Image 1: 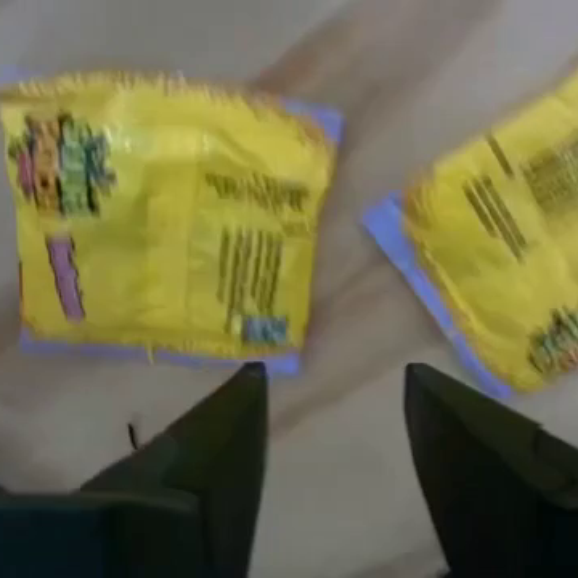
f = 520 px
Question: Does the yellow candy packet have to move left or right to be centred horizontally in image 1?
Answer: right

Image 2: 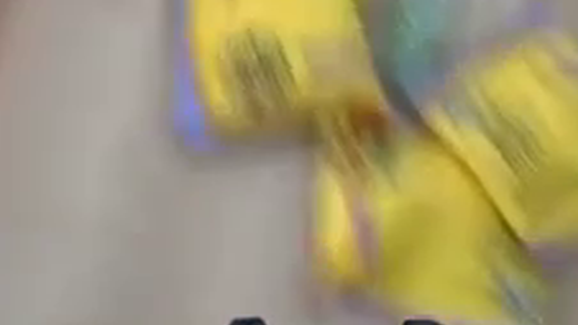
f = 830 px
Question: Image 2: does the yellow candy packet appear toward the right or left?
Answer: right

